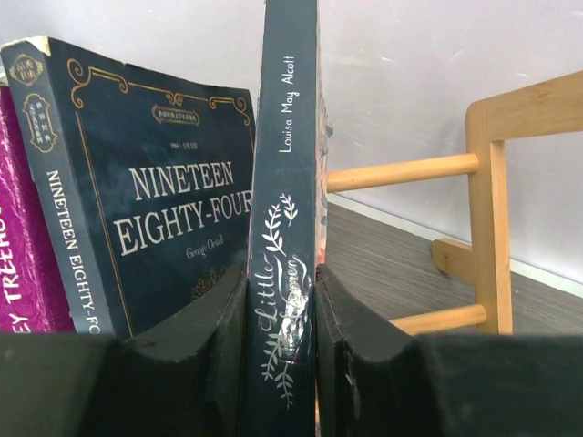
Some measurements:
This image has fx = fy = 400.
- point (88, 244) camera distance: 13.3 cm
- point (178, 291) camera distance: 17.5 cm
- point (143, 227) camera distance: 16.0 cm
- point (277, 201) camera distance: 12.2 cm
